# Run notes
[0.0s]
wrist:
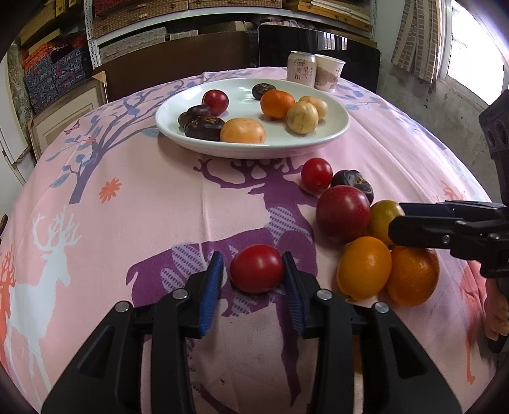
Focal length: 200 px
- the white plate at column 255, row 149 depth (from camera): 153 mm
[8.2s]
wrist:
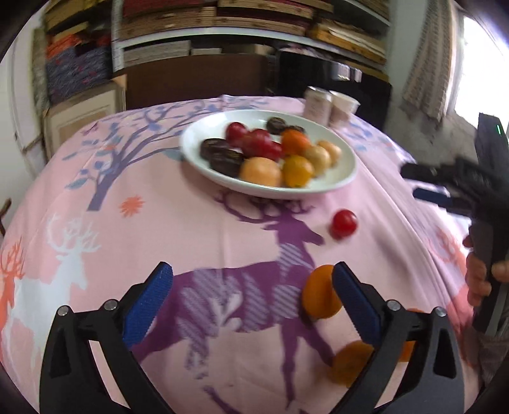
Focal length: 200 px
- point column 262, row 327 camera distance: 126 mm
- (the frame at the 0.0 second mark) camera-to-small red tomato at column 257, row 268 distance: 102 mm
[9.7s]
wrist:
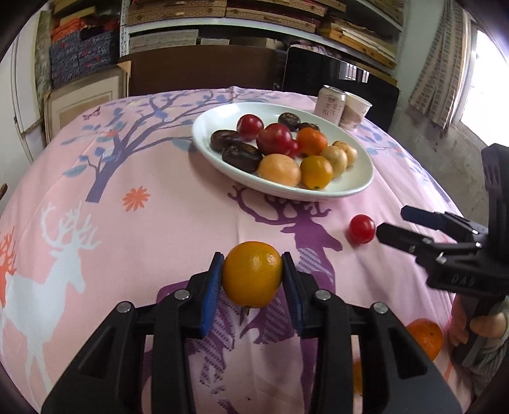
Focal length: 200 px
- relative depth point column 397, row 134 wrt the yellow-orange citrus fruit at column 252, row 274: 1121 mm
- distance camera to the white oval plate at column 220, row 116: 286 mm
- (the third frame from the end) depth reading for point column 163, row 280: 119 mm
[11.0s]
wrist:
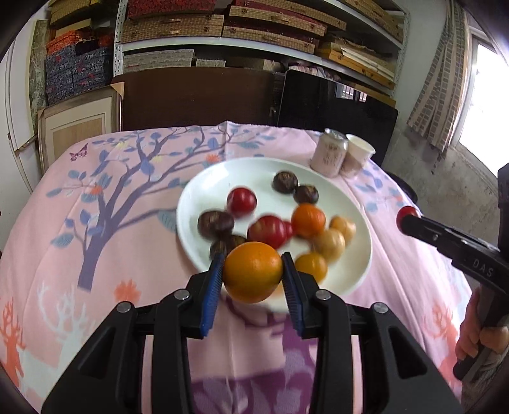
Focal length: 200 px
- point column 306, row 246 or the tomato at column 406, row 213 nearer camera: The tomato at column 406, row 213
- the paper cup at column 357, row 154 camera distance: 361 mm
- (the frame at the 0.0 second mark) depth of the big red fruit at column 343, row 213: 116 mm
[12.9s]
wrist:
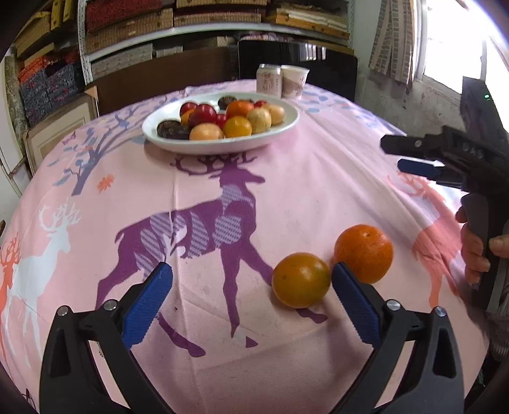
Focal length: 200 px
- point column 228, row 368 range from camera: 93 mm
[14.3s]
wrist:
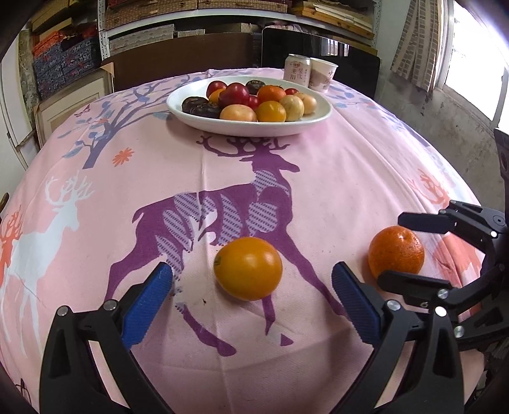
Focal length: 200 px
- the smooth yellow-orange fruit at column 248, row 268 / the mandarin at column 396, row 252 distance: 100 mm
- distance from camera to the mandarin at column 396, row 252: 103 mm
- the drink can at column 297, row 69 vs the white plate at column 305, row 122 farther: The drink can
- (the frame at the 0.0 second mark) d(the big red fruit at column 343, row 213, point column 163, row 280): 128 mm
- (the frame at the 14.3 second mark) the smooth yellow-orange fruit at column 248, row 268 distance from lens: 96 mm
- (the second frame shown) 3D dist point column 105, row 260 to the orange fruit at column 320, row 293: 190 mm
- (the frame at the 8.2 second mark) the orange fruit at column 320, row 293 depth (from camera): 123 mm
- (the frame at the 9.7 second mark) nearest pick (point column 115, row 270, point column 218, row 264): Point column 218, row 264
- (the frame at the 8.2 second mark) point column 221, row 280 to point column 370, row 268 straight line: 144 mm
